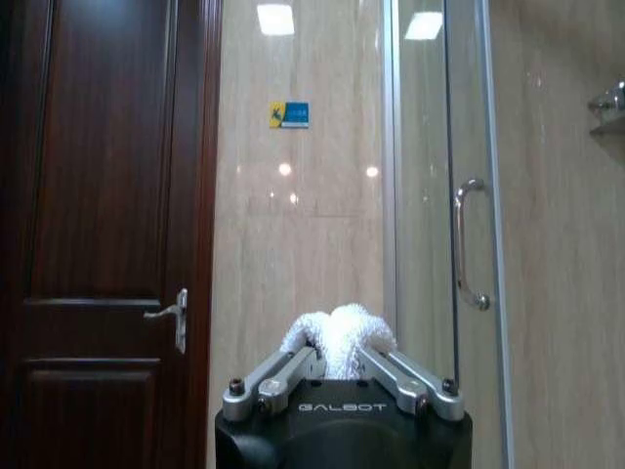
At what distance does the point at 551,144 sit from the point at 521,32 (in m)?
0.300

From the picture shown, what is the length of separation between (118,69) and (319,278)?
906 mm

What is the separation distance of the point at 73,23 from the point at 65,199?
48.0 centimetres

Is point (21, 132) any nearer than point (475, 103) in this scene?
No

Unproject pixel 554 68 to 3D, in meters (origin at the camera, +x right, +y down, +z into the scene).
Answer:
(0.796, -0.424, 1.050)

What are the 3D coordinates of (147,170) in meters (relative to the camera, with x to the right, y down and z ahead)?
(-0.573, -0.176, 1.086)

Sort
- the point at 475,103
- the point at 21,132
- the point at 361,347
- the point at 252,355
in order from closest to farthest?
the point at 361,347
the point at 475,103
the point at 252,355
the point at 21,132

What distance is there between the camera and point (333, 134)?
3.298 feet

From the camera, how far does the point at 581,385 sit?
3.045ft

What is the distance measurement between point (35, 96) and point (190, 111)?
0.539 m

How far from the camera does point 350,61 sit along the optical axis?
3.384 ft

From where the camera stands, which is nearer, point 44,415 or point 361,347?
point 361,347

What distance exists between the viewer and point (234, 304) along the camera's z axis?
3.102 ft

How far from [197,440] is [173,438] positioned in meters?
0.178

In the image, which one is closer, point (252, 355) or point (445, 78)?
point (445, 78)

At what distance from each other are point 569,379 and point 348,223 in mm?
742

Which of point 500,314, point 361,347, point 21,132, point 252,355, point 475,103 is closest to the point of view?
point 361,347

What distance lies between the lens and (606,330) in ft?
3.105

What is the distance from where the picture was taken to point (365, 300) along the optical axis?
3.123 feet

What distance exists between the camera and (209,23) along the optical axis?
1018 mm

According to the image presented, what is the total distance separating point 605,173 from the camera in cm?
100.8

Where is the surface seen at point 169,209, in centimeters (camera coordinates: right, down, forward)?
(-49.3, -7.4, 107.3)

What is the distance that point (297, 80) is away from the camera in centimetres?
102.3
